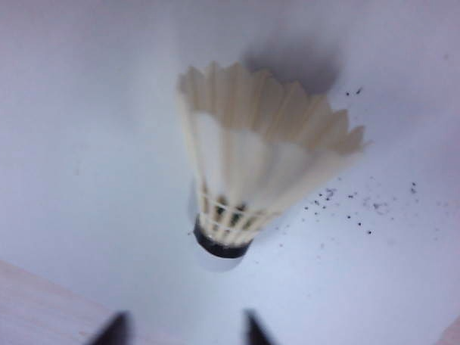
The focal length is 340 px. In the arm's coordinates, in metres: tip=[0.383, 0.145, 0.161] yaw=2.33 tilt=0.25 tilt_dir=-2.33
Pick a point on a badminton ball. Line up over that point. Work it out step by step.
Badminton ball: at (249, 145)
Where the gripper would land: (204, 236)
Error right in the image ≈ 0.016 m
Error up in the image ≈ 0.043 m
Image right, in the arm's axes = (cos(yaw), sin(yaw)) = (cos(2.33), sin(2.33)) = (-0.688, 0.725)
Image up, in the arm's axes = (-sin(yaw), cos(yaw)) = (-0.725, -0.688)
Move = error right * image right + error up * image up = 0.016 * (-0.688, 0.725) + 0.043 * (-0.725, -0.688) = (-0.042, -0.018) m
New position = tip + move = (0.383, 0.145) + (-0.042, -0.018) = (0.341, 0.127) m
Distance to move = sqrt((-0.042)^2 + (-0.018)^2) = 0.046 m
Already lined up (within 0.02 m)? 0.046 >= 0.02, so no
